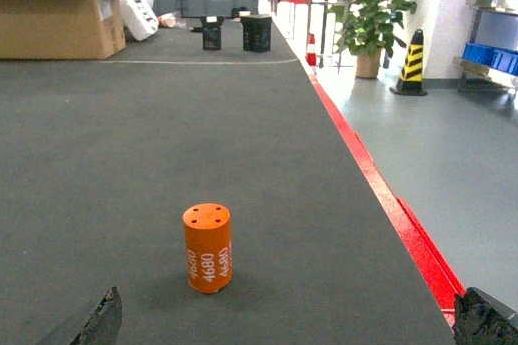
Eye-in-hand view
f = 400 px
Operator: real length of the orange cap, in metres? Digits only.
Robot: 0.090
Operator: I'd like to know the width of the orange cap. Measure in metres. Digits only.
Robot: 0.043
